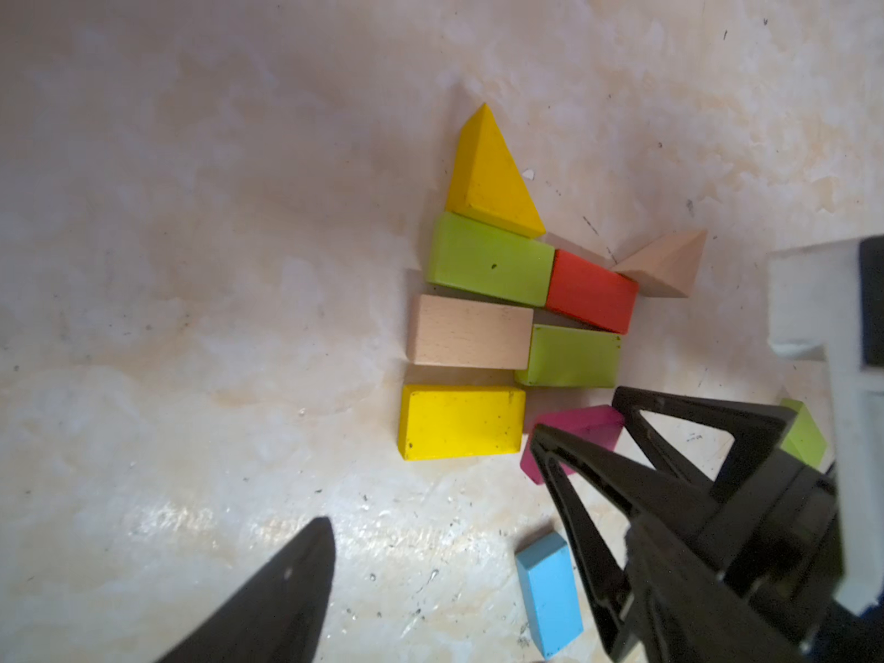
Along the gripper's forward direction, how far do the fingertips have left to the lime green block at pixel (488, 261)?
10.7cm

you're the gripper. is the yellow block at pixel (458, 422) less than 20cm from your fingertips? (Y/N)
Y

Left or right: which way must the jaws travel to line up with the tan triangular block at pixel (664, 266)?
right

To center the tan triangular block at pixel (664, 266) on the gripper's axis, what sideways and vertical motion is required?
right by 10.1cm; up by 2.5cm

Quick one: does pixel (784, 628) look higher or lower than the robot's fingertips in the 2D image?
lower

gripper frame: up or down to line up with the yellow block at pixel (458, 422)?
down

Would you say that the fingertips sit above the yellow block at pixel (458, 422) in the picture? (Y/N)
N

